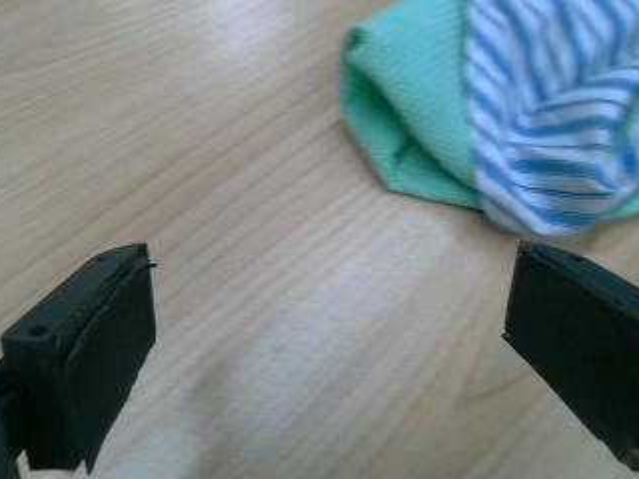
Tell which is farther away: the spot at pixel x=456, y=40 or the spot at pixel x=52, y=330. The spot at pixel x=456, y=40.
Of the two, the spot at pixel x=252, y=50 and the green cloth at x=404, y=110, which is closest to the camera? The green cloth at x=404, y=110.
Report the depth value at the spot at pixel x=338, y=402. (Unit: meters) 0.131 m.
